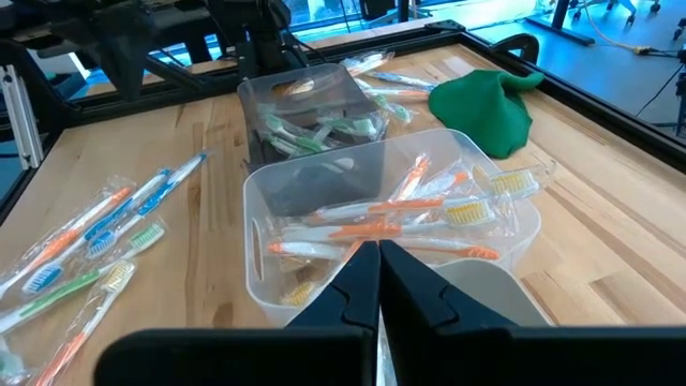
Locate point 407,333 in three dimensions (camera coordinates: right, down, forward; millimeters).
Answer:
(12, 29, 71)

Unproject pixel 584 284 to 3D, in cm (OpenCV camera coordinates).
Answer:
(18.7, 7.3, 27.5)

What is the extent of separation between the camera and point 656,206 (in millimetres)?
328

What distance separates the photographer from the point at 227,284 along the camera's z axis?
308 millimetres

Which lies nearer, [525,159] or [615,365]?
[615,365]

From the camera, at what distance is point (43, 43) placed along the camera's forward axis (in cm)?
33.6

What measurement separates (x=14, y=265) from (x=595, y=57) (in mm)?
3429

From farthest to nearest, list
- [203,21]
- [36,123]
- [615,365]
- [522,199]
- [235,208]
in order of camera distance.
[203,21], [36,123], [235,208], [522,199], [615,365]

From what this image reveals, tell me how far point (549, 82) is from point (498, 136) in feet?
0.570

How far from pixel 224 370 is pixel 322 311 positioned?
1.10 inches

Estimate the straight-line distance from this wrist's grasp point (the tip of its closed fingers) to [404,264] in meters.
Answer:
0.025

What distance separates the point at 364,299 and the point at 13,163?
0.654 m

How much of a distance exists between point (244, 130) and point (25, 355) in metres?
0.339

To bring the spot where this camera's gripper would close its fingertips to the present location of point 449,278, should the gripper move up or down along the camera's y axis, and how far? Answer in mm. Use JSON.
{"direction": "down", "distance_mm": 34}

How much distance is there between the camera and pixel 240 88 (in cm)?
50.0

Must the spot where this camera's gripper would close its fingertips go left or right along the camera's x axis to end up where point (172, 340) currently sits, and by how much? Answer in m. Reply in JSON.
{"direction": "left", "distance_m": 0.028}

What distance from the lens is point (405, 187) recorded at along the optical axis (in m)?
0.309

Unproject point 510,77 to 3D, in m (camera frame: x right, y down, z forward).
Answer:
(0.207, -0.149, 0.446)

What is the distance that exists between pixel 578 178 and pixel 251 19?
20.22 inches

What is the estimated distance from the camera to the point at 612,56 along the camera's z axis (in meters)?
2.659

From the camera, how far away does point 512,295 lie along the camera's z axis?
7.76 inches

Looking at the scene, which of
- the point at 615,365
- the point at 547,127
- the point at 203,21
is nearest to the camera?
the point at 615,365

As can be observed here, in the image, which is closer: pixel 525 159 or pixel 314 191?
pixel 314 191

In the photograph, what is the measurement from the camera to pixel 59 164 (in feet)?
1.591

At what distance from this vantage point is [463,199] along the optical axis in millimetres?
240

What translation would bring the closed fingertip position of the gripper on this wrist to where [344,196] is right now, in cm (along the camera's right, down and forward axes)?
(-1.6, -1.5, 23.2)

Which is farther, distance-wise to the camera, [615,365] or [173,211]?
[173,211]
